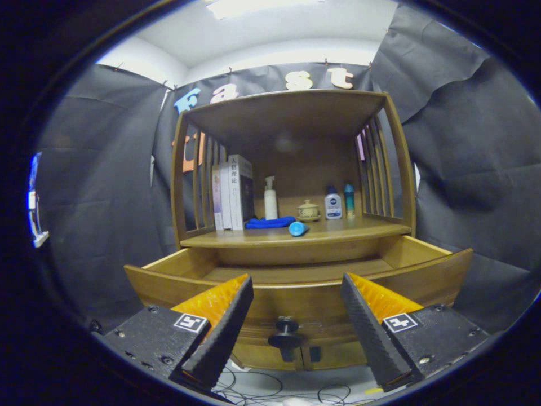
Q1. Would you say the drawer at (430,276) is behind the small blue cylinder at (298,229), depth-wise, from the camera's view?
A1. No

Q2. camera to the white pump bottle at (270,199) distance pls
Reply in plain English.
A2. The camera sees the white pump bottle at (270,199) at a depth of 674 mm.

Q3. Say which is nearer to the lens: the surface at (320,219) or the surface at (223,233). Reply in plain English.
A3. Checking the surface at (320,219) against the surface at (223,233), the one with less depth is the surface at (223,233).

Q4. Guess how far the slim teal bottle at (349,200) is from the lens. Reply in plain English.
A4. The slim teal bottle at (349,200) is at a depth of 639 mm.

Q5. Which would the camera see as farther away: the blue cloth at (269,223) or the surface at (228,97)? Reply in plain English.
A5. Of the blue cloth at (269,223) and the surface at (228,97), the more distant from the viewpoint is the surface at (228,97).

